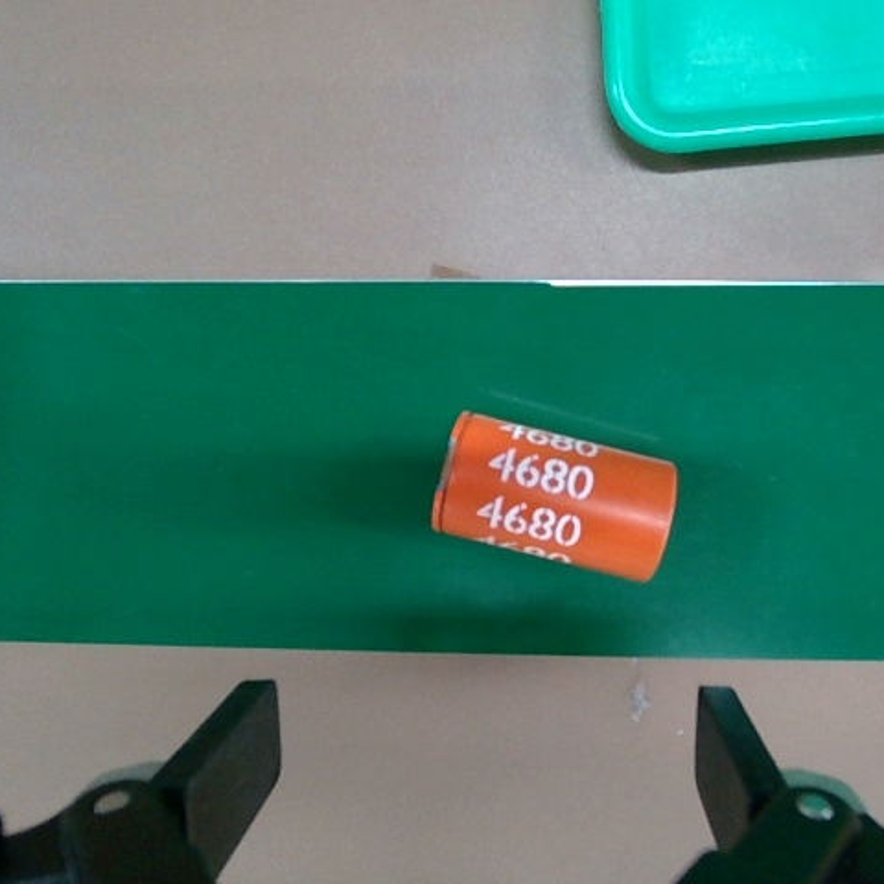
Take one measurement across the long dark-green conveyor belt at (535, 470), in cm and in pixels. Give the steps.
Real size ≈ 14.4 cm
Edge pixels: (535, 650), (536, 284)
Apparent size = √((536 - 535)² + (650 - 284)²) = 366 px
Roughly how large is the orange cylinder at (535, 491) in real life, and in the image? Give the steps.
Real size ≈ 7.0 cm
Edge pixels: (445, 469), (668, 525)
Apparent size = √((668 - 445)² + (525 - 469)²) = 230 px
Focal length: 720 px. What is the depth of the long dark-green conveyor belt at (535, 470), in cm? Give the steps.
Distance = focal length × real size / apparent size = 720 × 14.4 / 366 = 28.3 cm
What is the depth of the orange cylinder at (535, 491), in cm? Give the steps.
Distance = focal length × real size / apparent size = 720 × 7.0 / 230 = 21.9 cm
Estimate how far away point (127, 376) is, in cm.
27.7
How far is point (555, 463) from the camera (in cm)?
21.8
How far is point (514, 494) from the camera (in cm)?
21.6
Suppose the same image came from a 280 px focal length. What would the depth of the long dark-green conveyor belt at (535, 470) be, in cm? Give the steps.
Distance = focal length × real size / apparent size = 280 × 14.4 / 366 = 11.0 cm
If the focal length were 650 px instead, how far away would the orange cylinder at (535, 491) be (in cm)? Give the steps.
Distance = focal length × real size / apparent size = 650 × 7.0 / 230 = 19.8 cm
